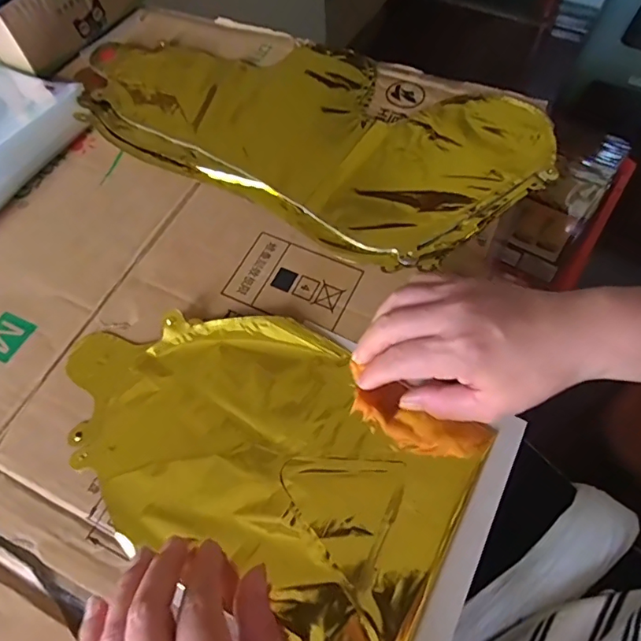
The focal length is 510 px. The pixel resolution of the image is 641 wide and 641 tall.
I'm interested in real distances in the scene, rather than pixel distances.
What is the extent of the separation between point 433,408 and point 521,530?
0.184 meters

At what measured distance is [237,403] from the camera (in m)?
0.338

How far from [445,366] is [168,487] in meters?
0.178

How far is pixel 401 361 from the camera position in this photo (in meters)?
0.294

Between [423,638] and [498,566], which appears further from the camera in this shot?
[498,566]

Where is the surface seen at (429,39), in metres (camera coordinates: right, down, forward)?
(0.388, -0.999, 1.798)

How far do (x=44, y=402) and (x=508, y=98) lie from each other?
0.475 meters

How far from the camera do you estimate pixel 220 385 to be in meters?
0.345

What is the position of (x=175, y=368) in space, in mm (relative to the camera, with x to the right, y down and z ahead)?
(-101, 34, 350)

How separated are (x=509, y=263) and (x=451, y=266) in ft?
1.682

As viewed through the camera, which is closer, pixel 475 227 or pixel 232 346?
pixel 232 346

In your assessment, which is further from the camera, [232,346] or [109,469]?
[232,346]

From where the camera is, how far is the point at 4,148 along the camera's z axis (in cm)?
43.4

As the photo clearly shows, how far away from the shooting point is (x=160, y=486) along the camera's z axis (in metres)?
0.302

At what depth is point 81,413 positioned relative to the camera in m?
0.339

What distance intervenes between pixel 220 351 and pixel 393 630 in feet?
0.654

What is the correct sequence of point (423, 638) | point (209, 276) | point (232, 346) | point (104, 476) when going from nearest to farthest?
point (423, 638) < point (104, 476) < point (232, 346) < point (209, 276)

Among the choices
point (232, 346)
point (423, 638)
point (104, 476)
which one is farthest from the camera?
point (232, 346)

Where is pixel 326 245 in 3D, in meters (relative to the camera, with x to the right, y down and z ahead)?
(0.005, -0.060, 0.401)

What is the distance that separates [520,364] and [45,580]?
0.980ft

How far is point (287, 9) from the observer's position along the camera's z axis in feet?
4.474

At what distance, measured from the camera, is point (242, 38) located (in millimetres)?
542

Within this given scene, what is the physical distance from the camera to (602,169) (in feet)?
2.561
